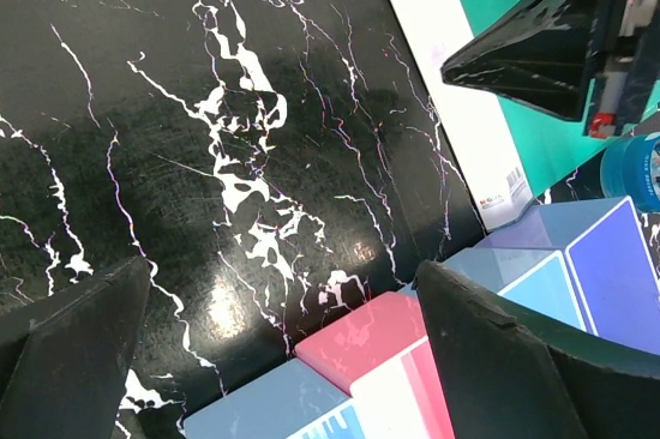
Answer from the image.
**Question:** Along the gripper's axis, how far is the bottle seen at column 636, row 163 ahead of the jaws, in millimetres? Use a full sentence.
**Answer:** Along where the gripper points, the separation between its tips and the bottle seen at column 636, row 163 is 180 mm.

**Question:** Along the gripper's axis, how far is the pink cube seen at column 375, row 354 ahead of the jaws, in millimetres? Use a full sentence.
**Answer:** Along where the gripper points, the separation between its tips and the pink cube seen at column 375, row 354 is 9 mm.

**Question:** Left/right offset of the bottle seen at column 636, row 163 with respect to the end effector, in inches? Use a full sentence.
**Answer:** The left/right displacement of the bottle seen at column 636, row 163 relative to the tool tip is 10.6 in to the right.

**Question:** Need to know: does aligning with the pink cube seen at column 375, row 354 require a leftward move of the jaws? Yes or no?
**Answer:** No

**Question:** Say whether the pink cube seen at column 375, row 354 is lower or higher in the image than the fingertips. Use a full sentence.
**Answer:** In the image, the pink cube seen at column 375, row 354 appears lower than the fingertips.

